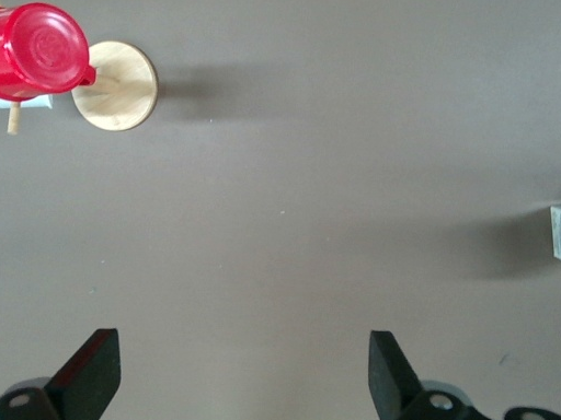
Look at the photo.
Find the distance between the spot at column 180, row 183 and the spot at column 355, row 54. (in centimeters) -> About 30.3 cm, straight-line.
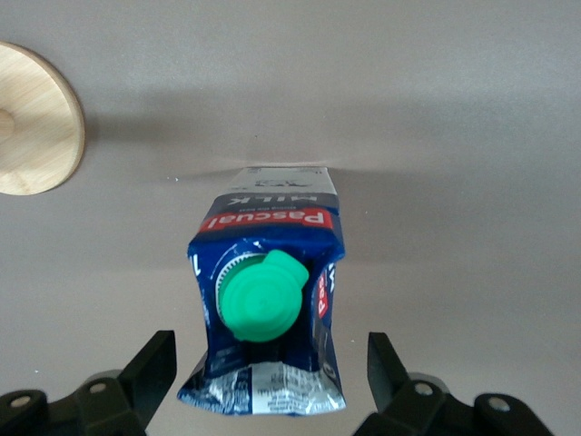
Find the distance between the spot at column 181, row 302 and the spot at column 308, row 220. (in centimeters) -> About 24.9 cm, straight-line.
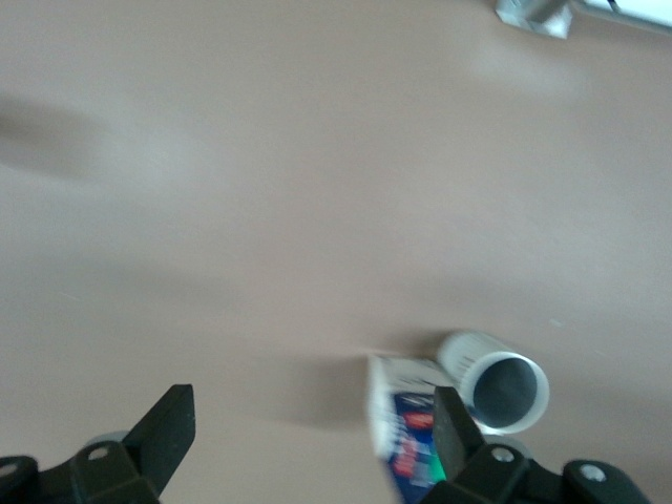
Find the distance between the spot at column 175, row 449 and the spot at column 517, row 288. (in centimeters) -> About 45.0 cm, straight-line.
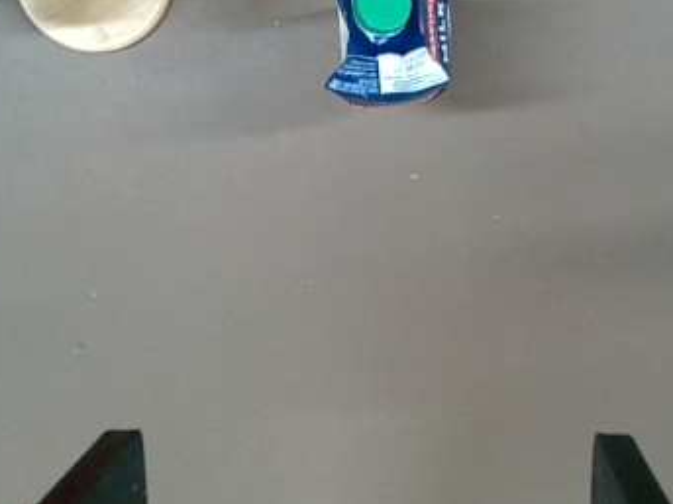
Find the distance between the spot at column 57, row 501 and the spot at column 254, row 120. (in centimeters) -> About 51.3 cm, straight-line.
